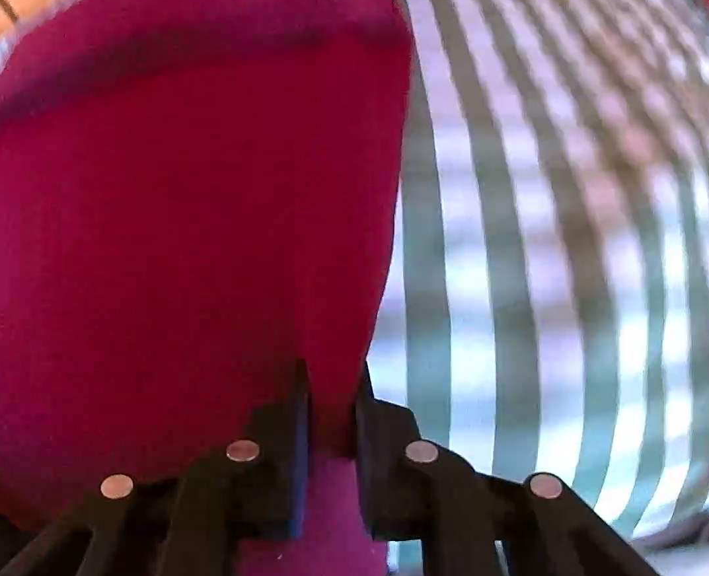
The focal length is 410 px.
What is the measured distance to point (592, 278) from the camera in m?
0.12

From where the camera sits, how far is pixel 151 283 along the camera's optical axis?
13.9 cm

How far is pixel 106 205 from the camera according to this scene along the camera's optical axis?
153 millimetres

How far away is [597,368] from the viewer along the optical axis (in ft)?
0.38

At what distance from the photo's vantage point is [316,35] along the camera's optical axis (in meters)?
0.17

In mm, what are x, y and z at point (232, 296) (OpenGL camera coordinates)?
(-42, -3, -135)

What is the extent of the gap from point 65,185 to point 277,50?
12.6 centimetres

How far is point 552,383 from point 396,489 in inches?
2.87

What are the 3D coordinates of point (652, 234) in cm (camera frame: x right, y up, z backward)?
(11.4, 1.9, -12.3)

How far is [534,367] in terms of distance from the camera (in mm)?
121

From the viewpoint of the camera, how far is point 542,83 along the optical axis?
6.40 inches

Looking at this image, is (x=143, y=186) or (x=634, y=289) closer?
(x=634, y=289)

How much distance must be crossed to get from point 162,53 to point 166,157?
77 mm

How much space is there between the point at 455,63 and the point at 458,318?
0.427ft

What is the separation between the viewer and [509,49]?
176 mm

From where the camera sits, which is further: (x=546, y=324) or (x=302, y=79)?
(x=302, y=79)

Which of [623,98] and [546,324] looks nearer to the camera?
[546,324]

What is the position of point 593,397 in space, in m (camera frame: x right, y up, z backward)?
(0.078, -0.036, -0.112)

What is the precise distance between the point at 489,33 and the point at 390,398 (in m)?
0.20

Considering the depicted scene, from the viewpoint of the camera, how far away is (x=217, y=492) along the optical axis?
0.06m

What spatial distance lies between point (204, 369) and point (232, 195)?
0.216 feet
